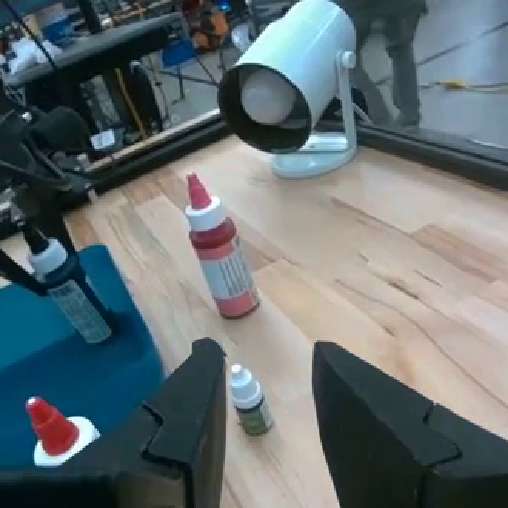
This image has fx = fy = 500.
- If the image were mistakenly rotated 180 degrees, which side of centre would the red cap at <57, 433> land on, right or left?
- Right
- If the red cap at <57, 433> were knocked directly away from the red-tipped bottle at <214, 239>, would it slide toward the left or right edge of the picture?
- Left
- Viewing this photo on a small screen that starts at the top and scrolls down, which of the red cap at <57, 433> or the red-tipped bottle at <214, 239> comes into view first?
- The red-tipped bottle
